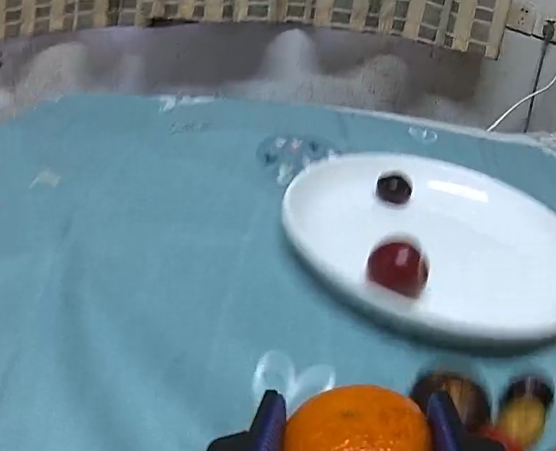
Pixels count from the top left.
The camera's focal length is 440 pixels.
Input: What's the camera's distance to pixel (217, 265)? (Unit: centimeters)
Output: About 30.4 cm
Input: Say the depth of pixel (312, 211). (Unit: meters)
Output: About 0.349 m
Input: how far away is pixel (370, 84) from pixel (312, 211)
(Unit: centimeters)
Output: About 84.9 cm
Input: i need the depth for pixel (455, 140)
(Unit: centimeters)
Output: About 59.4 cm
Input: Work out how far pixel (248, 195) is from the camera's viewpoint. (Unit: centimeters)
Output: About 39.0 cm
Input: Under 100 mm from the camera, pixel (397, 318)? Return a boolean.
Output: False
